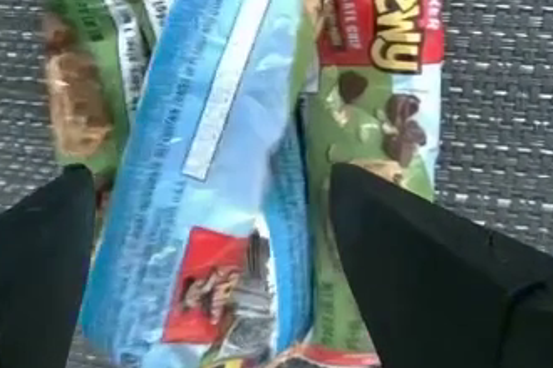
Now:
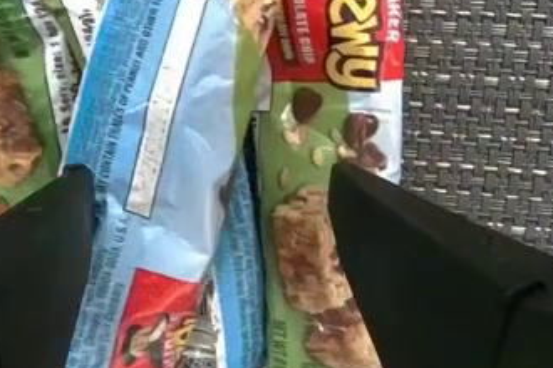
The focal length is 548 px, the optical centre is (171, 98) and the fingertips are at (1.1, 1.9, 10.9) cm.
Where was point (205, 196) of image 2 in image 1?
[263, 164]
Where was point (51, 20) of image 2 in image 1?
[126, 8]
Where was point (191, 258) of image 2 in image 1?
[241, 217]
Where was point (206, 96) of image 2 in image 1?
[269, 70]
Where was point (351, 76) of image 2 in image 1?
[394, 60]
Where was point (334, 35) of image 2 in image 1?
[379, 23]
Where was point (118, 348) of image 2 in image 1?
[175, 297]
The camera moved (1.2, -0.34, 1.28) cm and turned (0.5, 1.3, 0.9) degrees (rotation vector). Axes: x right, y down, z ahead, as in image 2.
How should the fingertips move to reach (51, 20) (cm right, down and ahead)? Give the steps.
Match in image 1: (126, 8)
Lens distortion: small
Corrected for the turn = (126, 8) rotated by (-0.5, -1.3, -0.9) degrees = (112, 14)
Disparity in x = 112 − 51 = 61 px
Pixels from centre = 112 − 171 = -59 px
Depth = (focal length × move right − pixels from centre × move ahead) ÷ disparity = (548 × 1.2 − (-59) × 1.28) ÷ 61 = (657.6 − (-75.52)) ÷ 61 = 733.12 ÷ 61 = 12.0 cm
Right of the camera = (x − centre x) × depth ÷ focal length = (51 − 171) × 12.0 ÷ 548 = -2.6 cm
Down from the camera = (y − centre y) × depth ÷ focal length = (20 − 98) × 12.0 ÷ 548 = -1.7 cm
Offset = (right, down, depth) − fingertips = (-2.6, -1.7, 12.0) − (1.1, 1.9, 10.9) = (-3.7, -3.6, 1.1) cm
Between the fingers? no
